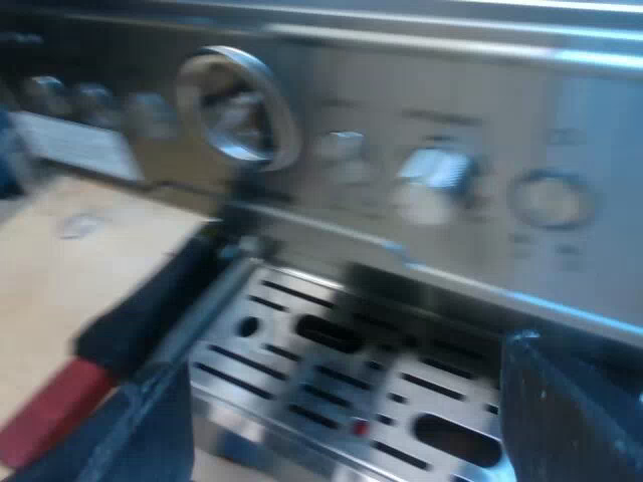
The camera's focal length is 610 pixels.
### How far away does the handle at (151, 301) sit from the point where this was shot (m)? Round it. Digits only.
0.28

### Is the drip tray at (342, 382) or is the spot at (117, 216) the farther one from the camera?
spot at (117, 216)

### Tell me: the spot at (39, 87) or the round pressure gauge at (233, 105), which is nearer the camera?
round pressure gauge at (233, 105)

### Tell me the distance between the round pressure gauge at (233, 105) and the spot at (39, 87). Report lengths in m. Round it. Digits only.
0.11

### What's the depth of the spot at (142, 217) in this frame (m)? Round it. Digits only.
0.66

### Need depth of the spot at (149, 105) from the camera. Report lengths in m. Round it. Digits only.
0.24

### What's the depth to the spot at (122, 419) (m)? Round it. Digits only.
0.09

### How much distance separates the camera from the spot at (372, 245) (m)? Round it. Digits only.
0.22

